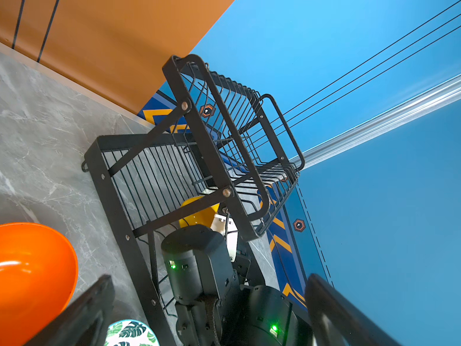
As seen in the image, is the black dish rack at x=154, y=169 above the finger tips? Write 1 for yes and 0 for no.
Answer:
1
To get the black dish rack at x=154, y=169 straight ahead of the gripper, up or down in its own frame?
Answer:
down
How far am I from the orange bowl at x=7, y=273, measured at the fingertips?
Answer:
27.2 cm
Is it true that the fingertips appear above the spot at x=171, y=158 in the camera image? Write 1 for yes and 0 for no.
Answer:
0
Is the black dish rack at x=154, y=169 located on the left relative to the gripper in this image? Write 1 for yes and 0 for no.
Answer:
1
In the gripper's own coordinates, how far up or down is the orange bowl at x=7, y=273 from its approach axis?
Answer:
down 10.9 cm
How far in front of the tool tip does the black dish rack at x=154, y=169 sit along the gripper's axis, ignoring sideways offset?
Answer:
35.0 cm
